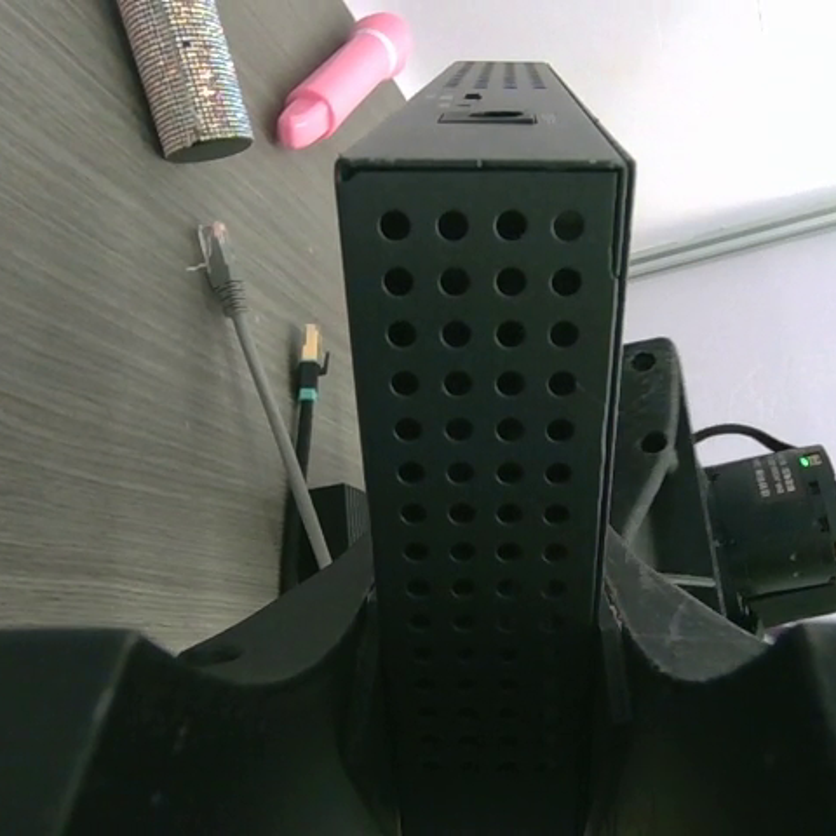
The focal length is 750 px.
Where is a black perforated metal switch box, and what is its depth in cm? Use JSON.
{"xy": [485, 183], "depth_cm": 6.5}
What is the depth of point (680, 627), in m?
0.081
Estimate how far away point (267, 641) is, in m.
0.076
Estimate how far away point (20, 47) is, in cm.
26.7
